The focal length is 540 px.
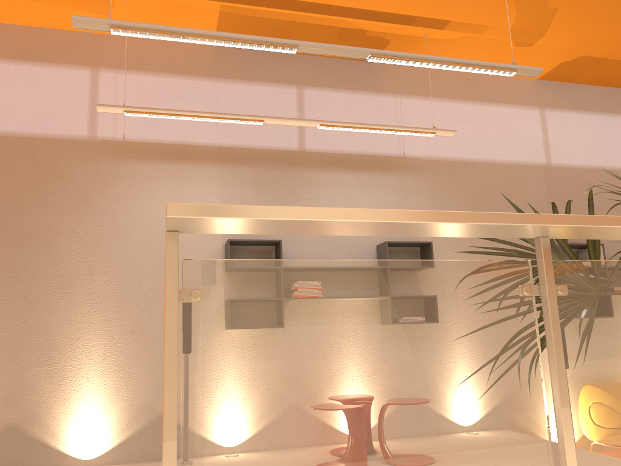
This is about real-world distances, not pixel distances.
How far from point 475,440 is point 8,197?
4481 millimetres

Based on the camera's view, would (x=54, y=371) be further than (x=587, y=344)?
Yes

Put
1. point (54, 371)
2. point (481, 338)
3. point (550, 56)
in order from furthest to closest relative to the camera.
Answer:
point (550, 56) > point (54, 371) > point (481, 338)

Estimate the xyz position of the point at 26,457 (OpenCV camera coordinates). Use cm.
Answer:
(-225, 177, 426)

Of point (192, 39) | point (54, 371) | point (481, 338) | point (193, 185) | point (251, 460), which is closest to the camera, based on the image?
point (251, 460)

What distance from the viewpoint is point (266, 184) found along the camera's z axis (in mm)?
5219

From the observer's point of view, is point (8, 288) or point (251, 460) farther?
point (8, 288)

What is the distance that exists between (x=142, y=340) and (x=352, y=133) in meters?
2.86

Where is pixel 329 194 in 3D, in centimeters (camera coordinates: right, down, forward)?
(19, -38, 537)

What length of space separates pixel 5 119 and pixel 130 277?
1755mm

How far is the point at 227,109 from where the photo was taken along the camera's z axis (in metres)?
5.26

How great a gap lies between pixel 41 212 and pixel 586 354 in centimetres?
444

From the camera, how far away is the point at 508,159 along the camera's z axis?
6.02 meters

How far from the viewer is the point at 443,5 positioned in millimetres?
4842

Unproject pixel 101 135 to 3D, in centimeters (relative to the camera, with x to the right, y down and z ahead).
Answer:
(-190, -89, 489)

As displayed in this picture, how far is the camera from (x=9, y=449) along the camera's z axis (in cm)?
424

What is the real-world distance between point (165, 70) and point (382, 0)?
2.13 m

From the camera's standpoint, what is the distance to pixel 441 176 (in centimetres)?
575

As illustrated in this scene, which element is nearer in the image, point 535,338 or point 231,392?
point 231,392

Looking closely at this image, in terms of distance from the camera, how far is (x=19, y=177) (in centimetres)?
465

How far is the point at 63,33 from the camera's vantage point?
16.4ft

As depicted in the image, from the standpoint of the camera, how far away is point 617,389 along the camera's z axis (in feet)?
4.92

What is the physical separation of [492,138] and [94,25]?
4.37m
